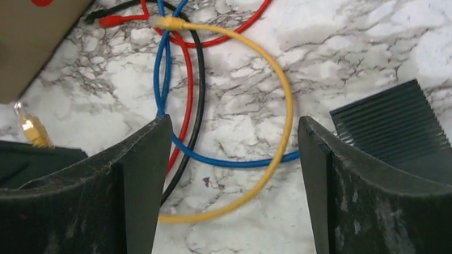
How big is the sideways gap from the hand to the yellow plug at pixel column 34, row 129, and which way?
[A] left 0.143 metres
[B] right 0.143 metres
A
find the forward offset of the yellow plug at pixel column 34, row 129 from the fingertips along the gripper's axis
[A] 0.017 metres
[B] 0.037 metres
B
